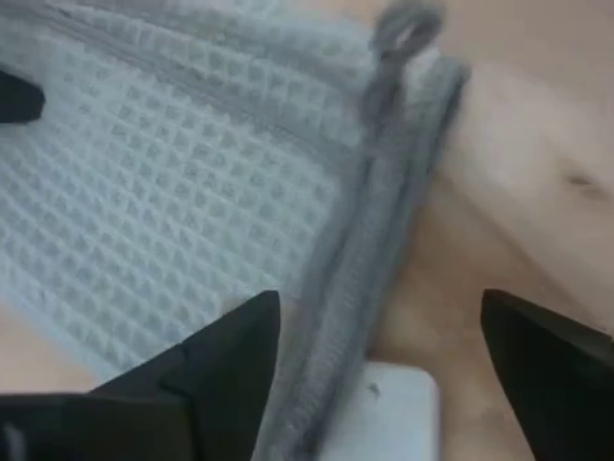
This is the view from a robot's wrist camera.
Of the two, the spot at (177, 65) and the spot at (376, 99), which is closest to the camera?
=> The spot at (376, 99).
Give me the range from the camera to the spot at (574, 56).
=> About 0.105 m.
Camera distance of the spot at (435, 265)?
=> About 0.118 m.
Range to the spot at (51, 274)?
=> About 0.164 m.
